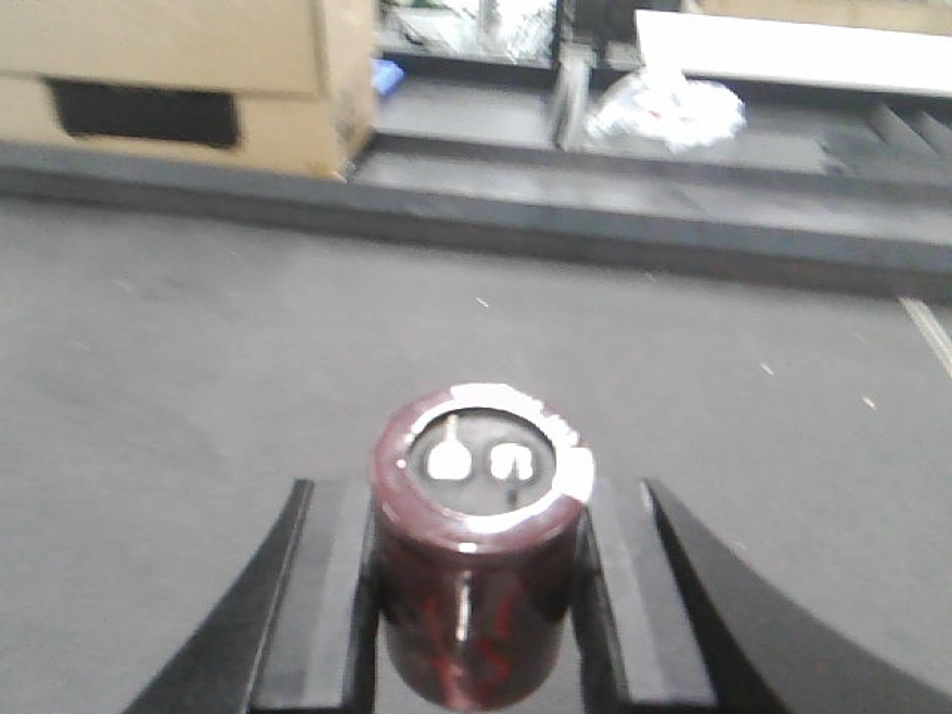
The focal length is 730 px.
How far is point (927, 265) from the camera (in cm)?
83.5
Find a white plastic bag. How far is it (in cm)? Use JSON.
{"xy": [652, 103], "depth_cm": 153.7}
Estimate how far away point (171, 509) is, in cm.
56.6
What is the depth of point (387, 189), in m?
0.886
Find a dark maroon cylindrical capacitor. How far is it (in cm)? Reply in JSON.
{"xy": [484, 476], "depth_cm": 10.3}
